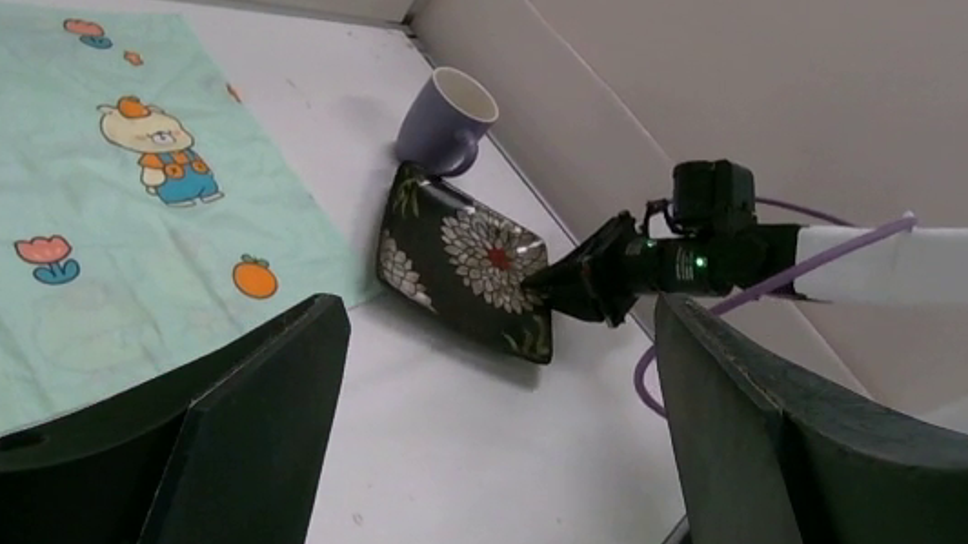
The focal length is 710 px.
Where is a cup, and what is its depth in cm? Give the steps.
Location: (452, 113)
Opposite edges: (411, 105), (477, 140)
Size in pixels = sqrt((477 - 411)^2 + (140 - 105)^2) = 75 px
Real size: about 7.8 cm
Depth = focal length * real size / size in pixels = 710 * 7.8 / 75 = 73.8 cm
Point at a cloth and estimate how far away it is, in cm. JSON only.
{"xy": [124, 222], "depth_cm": 50.5}
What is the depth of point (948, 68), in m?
0.677
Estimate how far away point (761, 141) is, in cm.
79.7
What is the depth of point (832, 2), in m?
0.732
